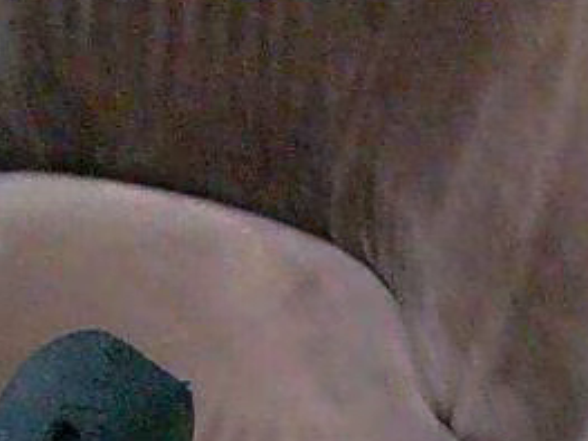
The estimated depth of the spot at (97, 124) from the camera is 0.837 meters.
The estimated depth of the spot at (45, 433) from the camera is 0.079 meters.
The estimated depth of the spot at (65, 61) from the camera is 0.824 meters.
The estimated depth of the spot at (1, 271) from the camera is 0.692 meters.
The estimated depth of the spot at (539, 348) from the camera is 0.486 meters.
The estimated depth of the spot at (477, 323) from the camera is 0.517 meters.
